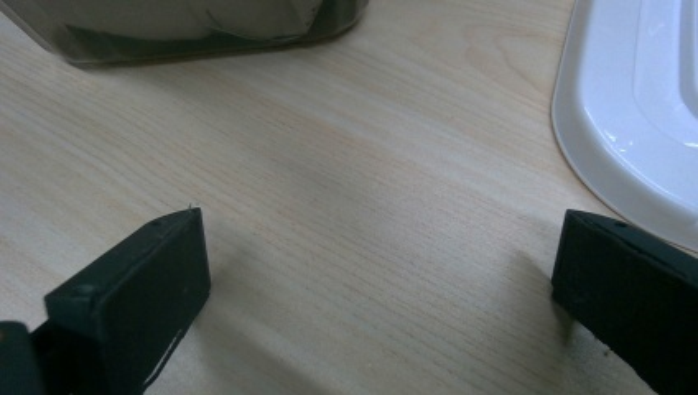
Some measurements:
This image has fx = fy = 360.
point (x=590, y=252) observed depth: 7.2 centimetres
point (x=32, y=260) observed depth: 10.1 centimetres
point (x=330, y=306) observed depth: 9.5 centimetres
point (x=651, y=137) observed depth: 10.5 centimetres
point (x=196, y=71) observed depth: 13.4 centimetres
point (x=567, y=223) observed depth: 7.8 centimetres
